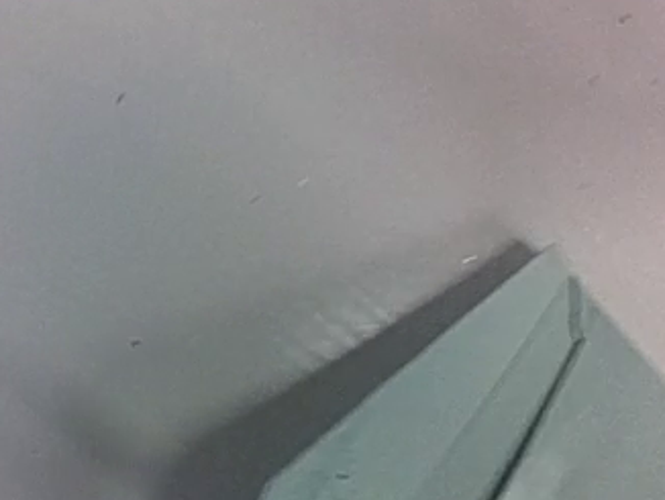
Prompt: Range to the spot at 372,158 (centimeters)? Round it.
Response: 22

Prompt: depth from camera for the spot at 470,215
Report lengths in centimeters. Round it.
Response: 22

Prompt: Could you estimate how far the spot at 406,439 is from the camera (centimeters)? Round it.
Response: 21

